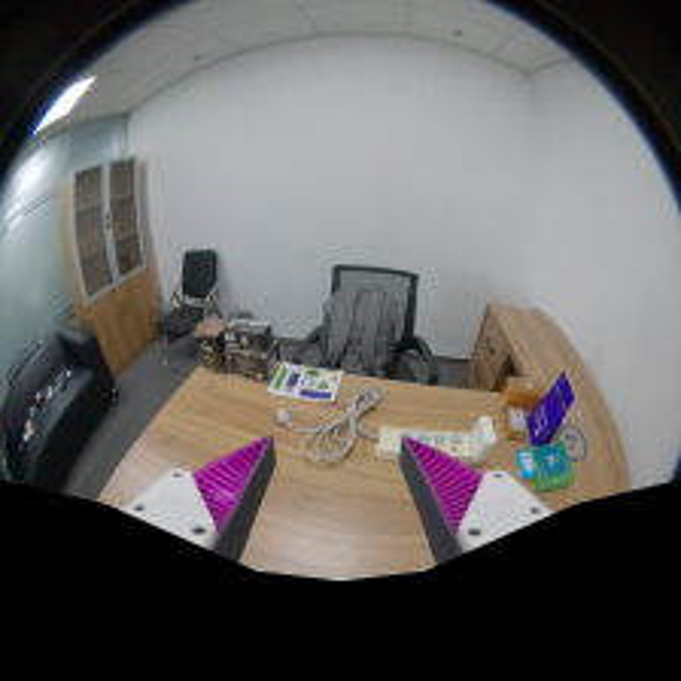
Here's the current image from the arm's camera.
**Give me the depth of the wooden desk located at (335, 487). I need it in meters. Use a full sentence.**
In this image, the depth of the wooden desk located at (335, 487) is roughly 0.494 meters.

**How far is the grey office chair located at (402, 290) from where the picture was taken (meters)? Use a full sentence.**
The z-distance from the camera to the grey office chair located at (402, 290) is 1.211 meters.

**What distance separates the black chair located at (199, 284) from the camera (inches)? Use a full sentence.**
From the lens, the black chair located at (199, 284) is about 73.3 inches away.

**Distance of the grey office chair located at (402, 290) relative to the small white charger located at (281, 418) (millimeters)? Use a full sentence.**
Taking depth into account, the small white charger located at (281, 418) and the grey office chair located at (402, 290) are 848 millimeters apart.

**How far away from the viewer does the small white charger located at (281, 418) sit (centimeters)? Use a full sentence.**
The camera is separated from the small white charger located at (281, 418) by 61.6 centimeters.

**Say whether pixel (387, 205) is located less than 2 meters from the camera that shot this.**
Yes.

